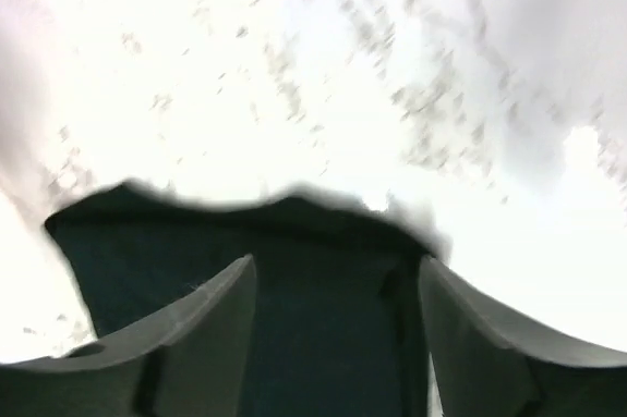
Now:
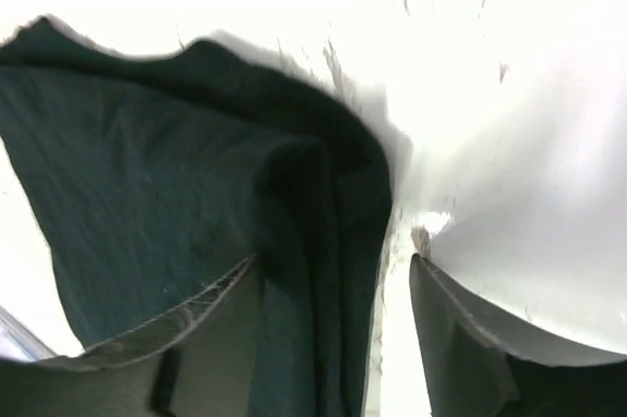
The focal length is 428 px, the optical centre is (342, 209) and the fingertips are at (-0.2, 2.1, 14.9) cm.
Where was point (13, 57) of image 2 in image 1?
[93, 213]
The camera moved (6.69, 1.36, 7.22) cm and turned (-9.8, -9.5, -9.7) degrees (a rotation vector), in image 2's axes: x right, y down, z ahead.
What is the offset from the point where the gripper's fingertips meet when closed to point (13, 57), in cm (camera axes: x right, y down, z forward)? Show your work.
In image 1: (93, 213)
Lens distortion: small
With the camera's turn undone = (93, 213) rotated by (9.8, 9.5, 9.7) degrees = (185, 108)
Disparity in x = 185 - 13 = 172 px
Pixels from centre = 185 - 342 = -157 px
Depth = (focal length * move right - pixels from centre * move ahead) / disparity = (428 * 6.69 - (-157) * 7.22) / 172 = (2863.32 - (-1133.54)) / 172 = 3996.86 / 172 = 23.2 cm
Right of the camera ≈ -18.1 cm
Down from the camera ≈ -8.4 cm
From the fingertips = (right, down, depth) - fingertips = (-18.1, -8.4, 23.2) - (-0.2, 2.1, 14.9) = (-17.9, -10.5, 8.3) cm
Is that point where the fingertips would close? no
